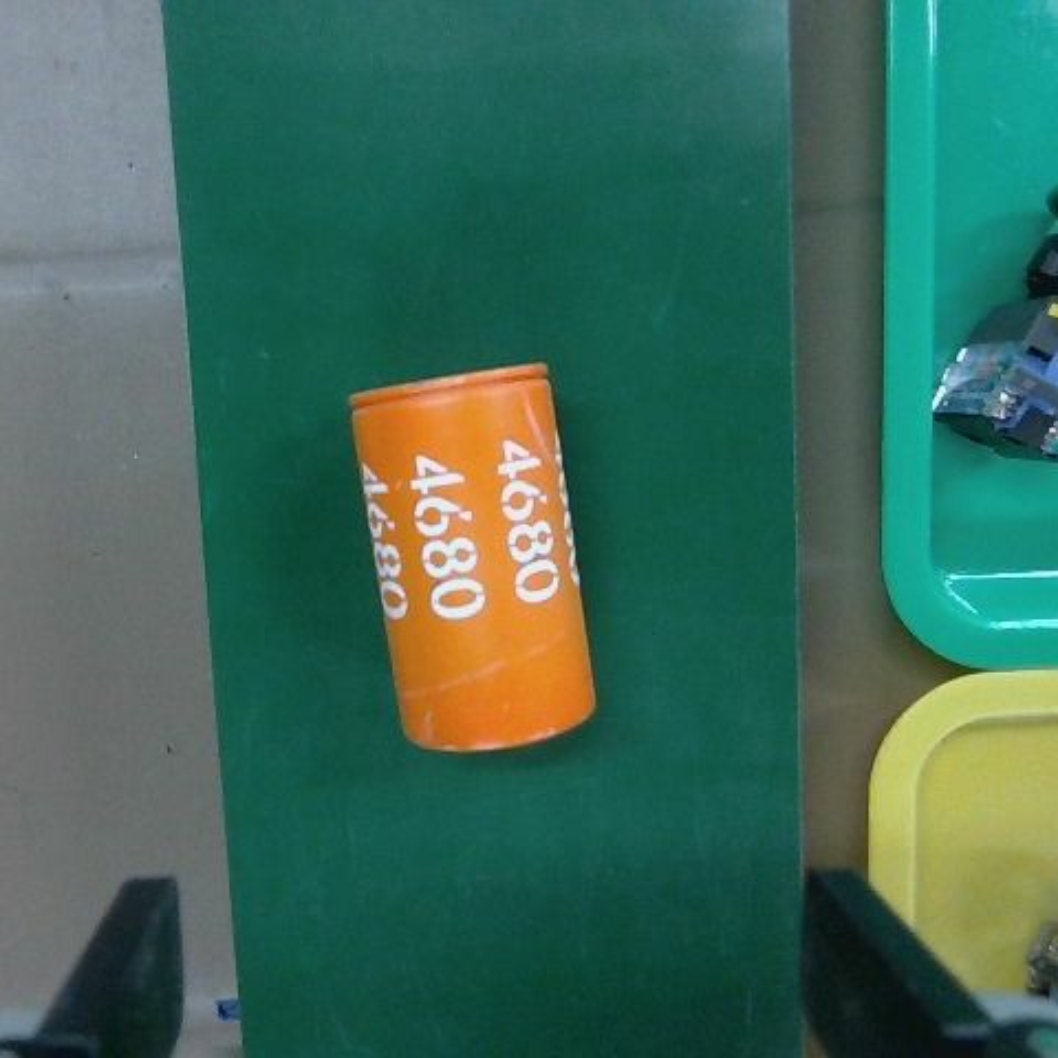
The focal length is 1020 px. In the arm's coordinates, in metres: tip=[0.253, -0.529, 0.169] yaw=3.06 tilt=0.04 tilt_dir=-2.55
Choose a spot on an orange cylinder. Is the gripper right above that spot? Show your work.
Orange cylinder: at (461, 450)
Going straight down, the gripper lands at: (433, 672)
Gap right in the image ~ 0.001 m
Gap up in the image ~ 0.071 m
Image right, in the arm's axes = (cos(yaw), sin(yaw)) = (cos(3.06), sin(3.06)) = (-0.997, 0.082)
Image up, in the arm's axes = (-sin(yaw), cos(yaw)) = (-0.082, -0.997)
Move = gap right * image right + gap up * image up = 0.001 * (-0.997, 0.082) + 0.071 * (-0.082, -0.997) = (-0.007, -0.071) m
New position = tip + move = (0.253, -0.529) + (-0.007, -0.071) = (0.246, -0.600) m
Distance to move = sqrt((-0.007)**2 + (-0.071)**2) = 0.071 m
Lined up (within 0.02 m)? 0.071 >= 0.02, so no
